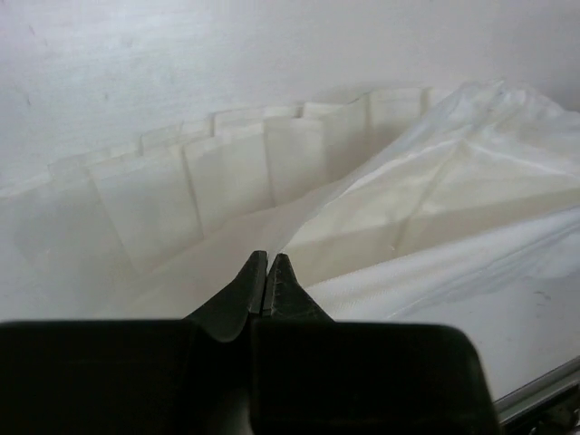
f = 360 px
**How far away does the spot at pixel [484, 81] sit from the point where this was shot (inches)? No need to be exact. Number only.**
13

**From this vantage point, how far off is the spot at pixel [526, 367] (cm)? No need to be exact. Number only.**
47

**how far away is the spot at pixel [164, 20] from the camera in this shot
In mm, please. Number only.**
218

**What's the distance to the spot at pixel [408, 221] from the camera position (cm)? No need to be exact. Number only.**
30

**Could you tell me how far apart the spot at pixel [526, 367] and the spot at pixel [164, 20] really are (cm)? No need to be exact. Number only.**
57

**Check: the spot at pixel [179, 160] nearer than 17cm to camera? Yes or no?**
no

